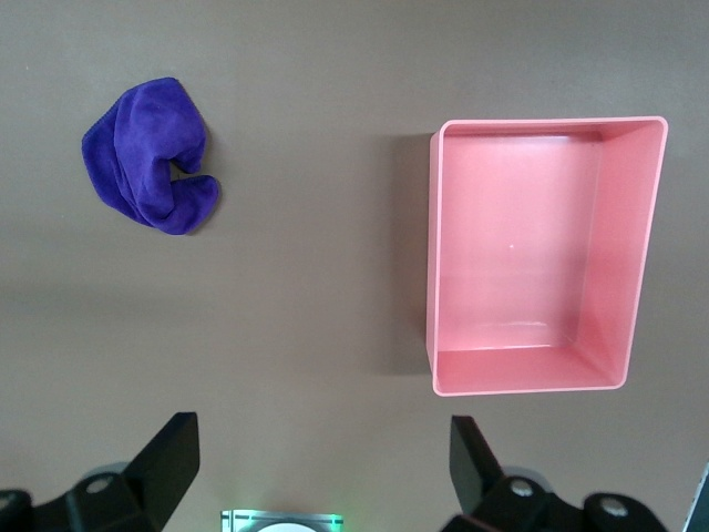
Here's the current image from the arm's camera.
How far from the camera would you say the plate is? I don't see a plate.
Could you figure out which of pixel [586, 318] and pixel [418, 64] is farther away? pixel [586, 318]
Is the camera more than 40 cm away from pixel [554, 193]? yes
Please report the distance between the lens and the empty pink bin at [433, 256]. ~51.0 cm
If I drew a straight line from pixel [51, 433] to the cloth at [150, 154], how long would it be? ~47.9 cm
